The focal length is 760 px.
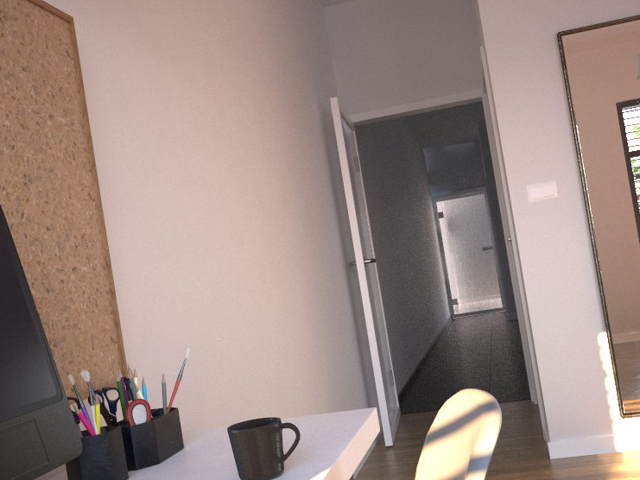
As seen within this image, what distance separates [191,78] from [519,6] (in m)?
1.90

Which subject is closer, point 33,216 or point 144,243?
point 33,216

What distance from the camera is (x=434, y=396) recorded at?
5.81 m

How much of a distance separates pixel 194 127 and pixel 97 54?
0.61 metres

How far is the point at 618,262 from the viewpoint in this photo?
358 cm

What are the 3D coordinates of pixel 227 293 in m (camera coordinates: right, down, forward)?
(-0.31, 0.18, 2.56)

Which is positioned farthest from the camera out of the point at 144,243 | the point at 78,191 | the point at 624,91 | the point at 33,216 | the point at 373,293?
the point at 373,293

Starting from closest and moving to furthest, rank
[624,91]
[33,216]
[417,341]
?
1. [33,216]
2. [624,91]
3. [417,341]

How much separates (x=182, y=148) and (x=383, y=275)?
390cm

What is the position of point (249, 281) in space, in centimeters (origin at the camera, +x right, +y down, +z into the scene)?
(-26, 15, 280)

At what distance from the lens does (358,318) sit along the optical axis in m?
4.75

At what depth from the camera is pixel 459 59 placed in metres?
5.21

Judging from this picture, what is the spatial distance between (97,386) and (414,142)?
10119 millimetres

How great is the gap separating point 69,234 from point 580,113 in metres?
2.76

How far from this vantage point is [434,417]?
16.6 ft

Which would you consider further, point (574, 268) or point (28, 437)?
point (574, 268)

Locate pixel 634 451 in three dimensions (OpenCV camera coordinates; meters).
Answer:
(1.48, 0.99, 3.54)

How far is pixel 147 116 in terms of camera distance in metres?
2.17

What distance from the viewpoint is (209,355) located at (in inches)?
91.2

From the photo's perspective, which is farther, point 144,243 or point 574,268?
point 574,268

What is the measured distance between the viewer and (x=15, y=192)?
1424mm

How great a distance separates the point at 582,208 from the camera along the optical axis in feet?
11.9

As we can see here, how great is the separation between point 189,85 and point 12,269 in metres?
1.50
